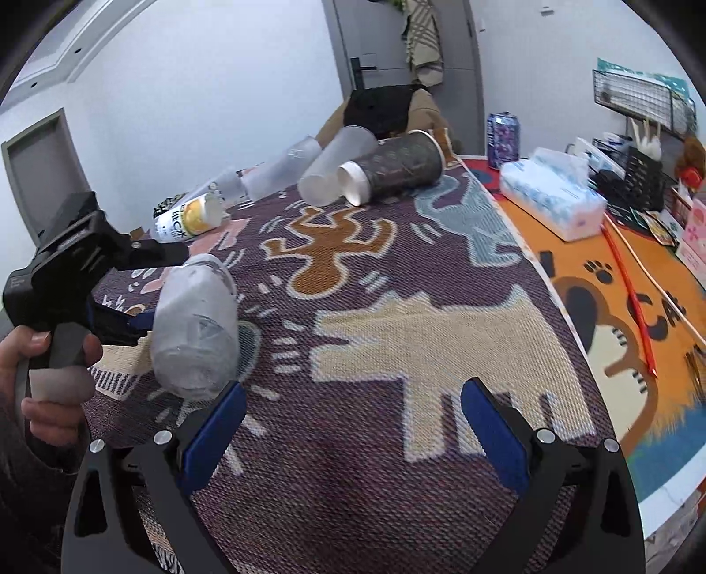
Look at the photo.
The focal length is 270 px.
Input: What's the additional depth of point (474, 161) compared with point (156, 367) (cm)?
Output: 32.2 centimetres
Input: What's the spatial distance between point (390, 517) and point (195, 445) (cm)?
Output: 10.7 centimetres
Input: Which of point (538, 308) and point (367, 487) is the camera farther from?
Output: Point (538, 308)
